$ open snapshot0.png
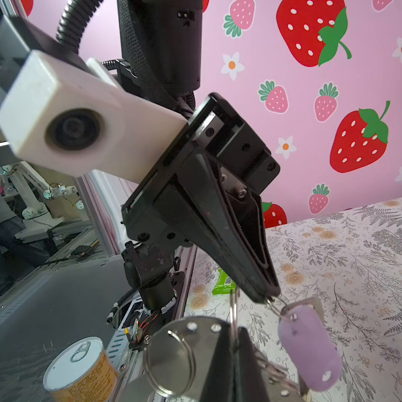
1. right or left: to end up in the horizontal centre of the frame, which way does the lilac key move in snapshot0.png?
Left.
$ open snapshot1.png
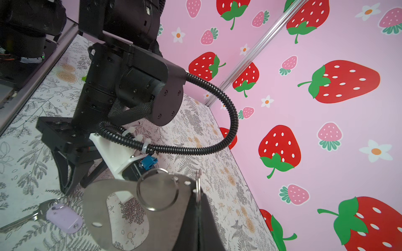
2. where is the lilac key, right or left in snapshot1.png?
Left.
